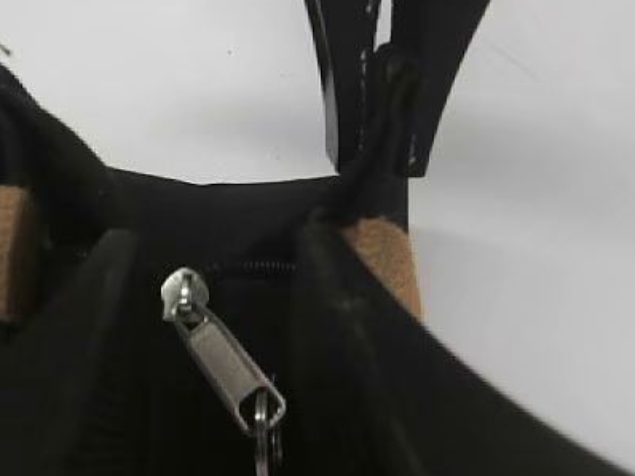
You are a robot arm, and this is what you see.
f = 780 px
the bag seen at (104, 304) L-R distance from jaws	14 mm to the left
